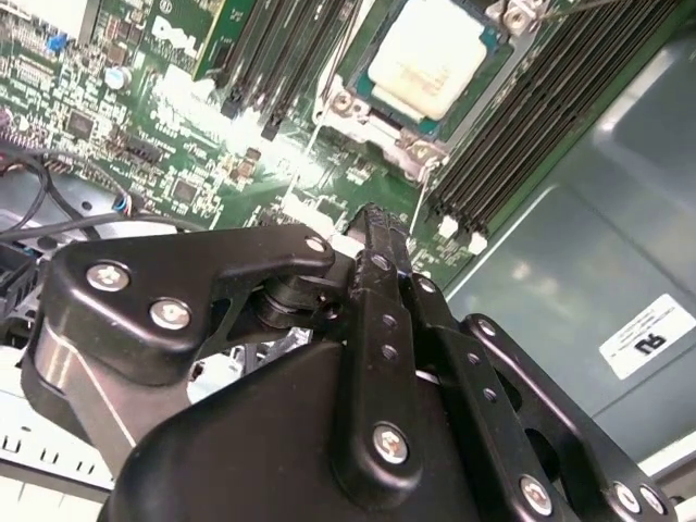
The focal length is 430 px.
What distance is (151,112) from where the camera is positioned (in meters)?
0.212

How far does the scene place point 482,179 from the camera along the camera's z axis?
0.231 metres

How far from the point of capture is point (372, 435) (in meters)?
0.062

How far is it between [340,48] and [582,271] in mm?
145

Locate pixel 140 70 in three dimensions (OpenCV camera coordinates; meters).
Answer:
(-0.096, -0.089, 0.201)

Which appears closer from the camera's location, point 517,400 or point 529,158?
point 517,400

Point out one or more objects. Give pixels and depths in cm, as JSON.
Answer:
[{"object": "pale silver square cpu", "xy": [435, 65], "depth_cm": 19.4}]

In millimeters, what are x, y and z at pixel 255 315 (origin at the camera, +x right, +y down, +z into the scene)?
(-23, 14, 109)

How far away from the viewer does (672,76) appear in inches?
7.57

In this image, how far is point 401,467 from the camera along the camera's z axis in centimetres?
5.9

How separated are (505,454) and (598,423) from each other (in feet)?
0.326

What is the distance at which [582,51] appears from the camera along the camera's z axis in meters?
0.197

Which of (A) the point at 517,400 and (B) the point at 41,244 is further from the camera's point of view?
(B) the point at 41,244

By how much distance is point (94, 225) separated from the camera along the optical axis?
0.230m

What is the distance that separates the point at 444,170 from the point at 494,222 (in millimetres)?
43

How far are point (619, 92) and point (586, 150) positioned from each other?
0.030m

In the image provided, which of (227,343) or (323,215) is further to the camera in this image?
(323,215)

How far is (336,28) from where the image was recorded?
0.628 ft
